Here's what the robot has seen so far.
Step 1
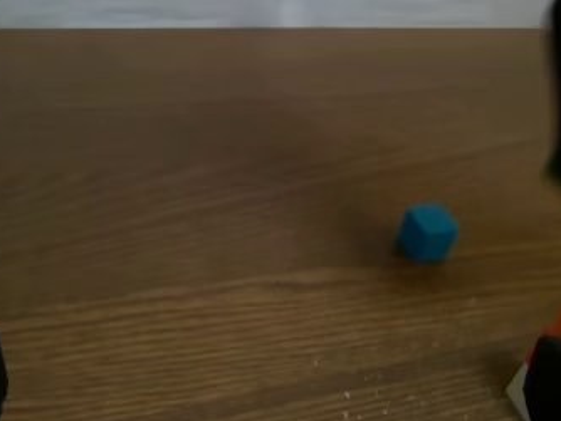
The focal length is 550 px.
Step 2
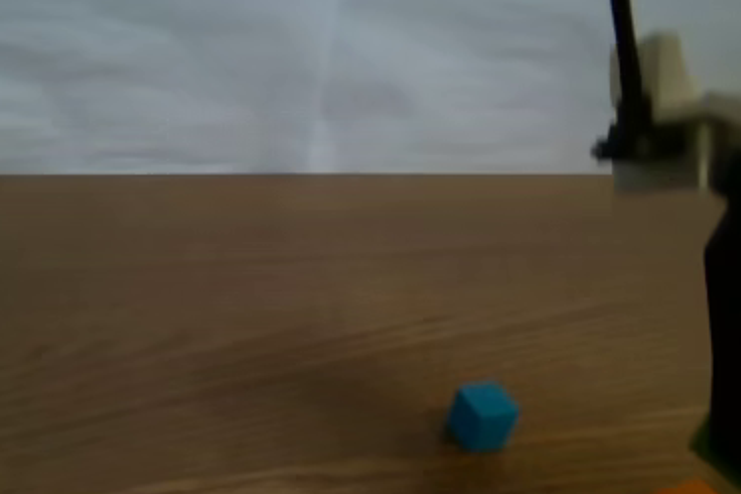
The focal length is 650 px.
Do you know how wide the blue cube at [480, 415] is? Maybe 4 centimeters.
